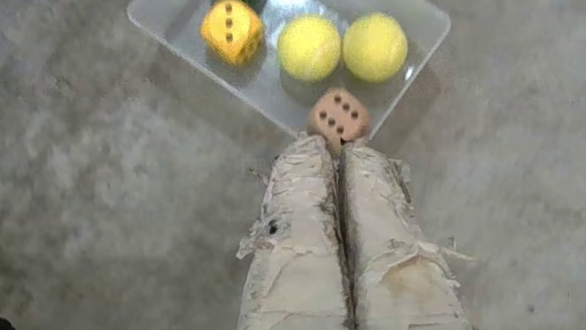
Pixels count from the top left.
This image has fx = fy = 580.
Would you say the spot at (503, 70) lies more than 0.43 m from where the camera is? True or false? true
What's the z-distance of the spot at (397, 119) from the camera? 0.612 m.
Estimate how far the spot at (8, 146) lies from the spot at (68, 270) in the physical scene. approx 0.151 m
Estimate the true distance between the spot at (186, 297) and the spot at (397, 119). About 0.288 m apart.
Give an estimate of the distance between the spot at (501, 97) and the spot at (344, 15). Looks like 0.187 m.
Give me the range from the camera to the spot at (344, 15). I'd estimate 0.629 m.
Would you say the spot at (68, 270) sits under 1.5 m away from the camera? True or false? true
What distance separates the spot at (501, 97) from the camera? About 0.611 m.
